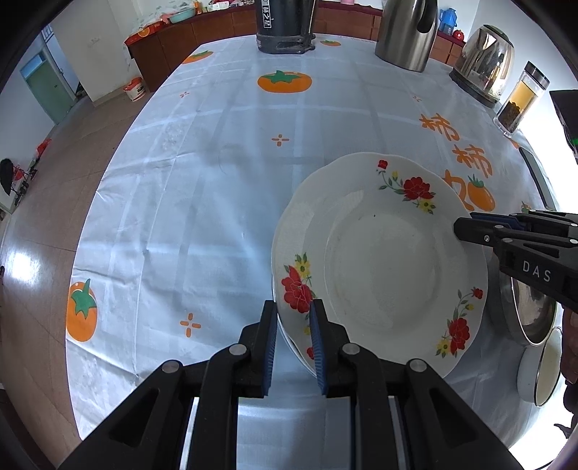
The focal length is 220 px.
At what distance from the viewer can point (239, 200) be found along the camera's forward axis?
0.695 feet

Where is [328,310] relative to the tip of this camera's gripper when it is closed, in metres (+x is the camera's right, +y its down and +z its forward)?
(0.025, 0.006, 0.013)

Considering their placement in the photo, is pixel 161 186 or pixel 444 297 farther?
pixel 161 186

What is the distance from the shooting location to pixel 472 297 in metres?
0.134

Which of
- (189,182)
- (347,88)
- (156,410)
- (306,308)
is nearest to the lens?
(156,410)

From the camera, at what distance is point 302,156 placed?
0.229m

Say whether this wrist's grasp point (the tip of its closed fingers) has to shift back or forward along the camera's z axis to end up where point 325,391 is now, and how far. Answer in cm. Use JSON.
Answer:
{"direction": "back", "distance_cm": 6.5}

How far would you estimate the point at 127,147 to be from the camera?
26.0cm

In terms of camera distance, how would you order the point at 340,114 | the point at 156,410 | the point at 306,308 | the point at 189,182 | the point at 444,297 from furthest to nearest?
the point at 340,114
the point at 189,182
the point at 444,297
the point at 306,308
the point at 156,410

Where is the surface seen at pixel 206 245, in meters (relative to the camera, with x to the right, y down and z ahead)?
(-0.079, -0.003, 0.196)

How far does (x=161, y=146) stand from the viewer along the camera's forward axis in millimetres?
251

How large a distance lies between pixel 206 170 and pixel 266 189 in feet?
0.257

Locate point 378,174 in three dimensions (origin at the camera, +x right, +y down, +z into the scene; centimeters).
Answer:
(6.9, -5.9, 15.8)

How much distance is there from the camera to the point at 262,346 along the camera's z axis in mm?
80

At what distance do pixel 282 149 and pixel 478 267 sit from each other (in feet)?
0.761

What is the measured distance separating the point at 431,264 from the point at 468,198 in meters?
0.141

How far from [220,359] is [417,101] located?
1.448 feet

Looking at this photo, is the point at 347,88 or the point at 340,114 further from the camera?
the point at 347,88

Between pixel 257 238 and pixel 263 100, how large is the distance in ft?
0.723

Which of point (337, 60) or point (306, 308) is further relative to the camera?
point (337, 60)

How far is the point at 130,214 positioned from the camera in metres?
0.215

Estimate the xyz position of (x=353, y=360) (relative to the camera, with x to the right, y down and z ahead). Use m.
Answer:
(0.022, 0.039, 0.069)

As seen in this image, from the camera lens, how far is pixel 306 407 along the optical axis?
148mm

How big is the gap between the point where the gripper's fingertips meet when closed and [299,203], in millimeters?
65

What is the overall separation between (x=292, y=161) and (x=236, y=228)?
96 mm

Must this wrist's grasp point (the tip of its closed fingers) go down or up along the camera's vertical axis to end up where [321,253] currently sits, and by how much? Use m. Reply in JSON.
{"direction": "up", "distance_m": 0.031}

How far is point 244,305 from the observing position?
0.179 m
